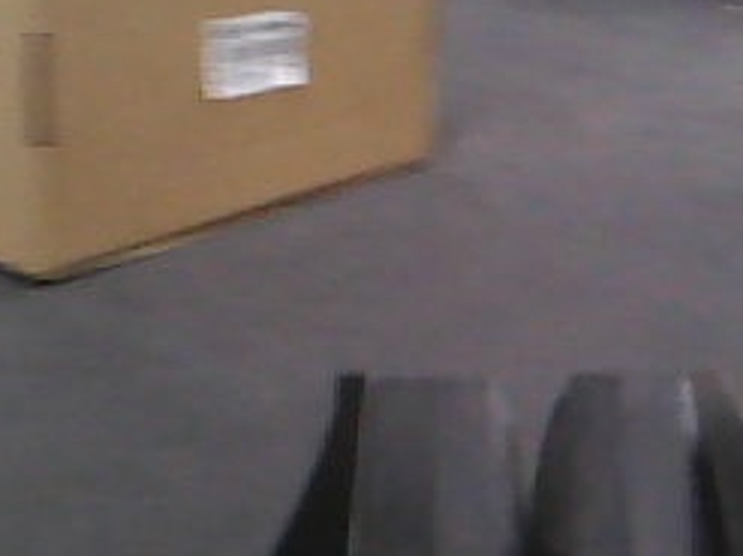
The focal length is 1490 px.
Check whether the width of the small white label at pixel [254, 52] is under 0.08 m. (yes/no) Yes.
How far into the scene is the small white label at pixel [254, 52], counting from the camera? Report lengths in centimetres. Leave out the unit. 61.0
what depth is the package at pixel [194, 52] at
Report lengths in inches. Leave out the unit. 23.1
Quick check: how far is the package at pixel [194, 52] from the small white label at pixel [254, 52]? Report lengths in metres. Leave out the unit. 0.031
